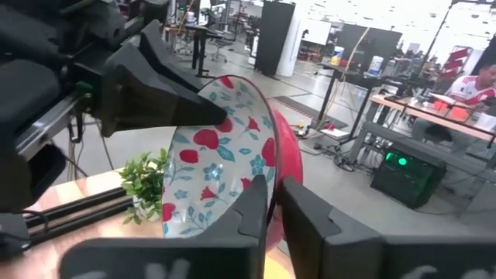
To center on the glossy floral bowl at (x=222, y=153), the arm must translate left.
